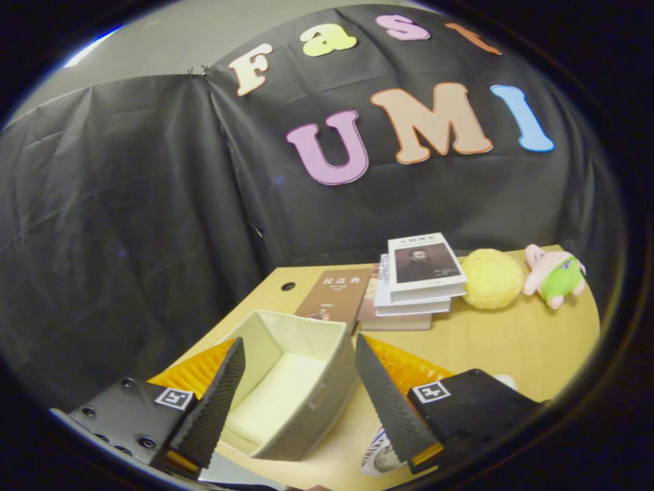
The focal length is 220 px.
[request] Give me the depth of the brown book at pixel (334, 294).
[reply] 611mm
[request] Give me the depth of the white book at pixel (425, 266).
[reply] 489mm
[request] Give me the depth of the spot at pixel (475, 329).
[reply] 374mm
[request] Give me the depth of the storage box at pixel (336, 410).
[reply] 269mm
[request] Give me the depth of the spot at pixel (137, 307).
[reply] 560mm
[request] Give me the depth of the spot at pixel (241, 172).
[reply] 965mm
